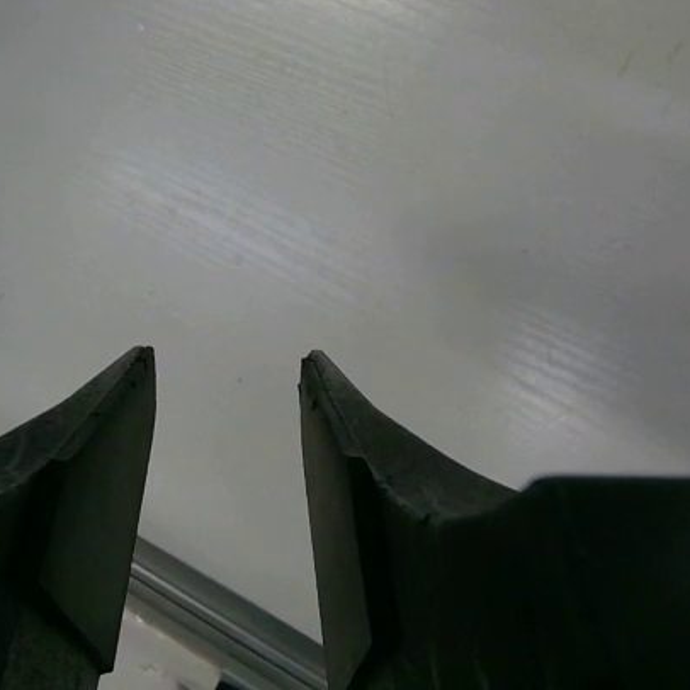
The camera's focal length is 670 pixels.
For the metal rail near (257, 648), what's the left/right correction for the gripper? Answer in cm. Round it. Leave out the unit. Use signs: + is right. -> +1
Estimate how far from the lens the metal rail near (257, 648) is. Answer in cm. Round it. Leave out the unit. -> 40
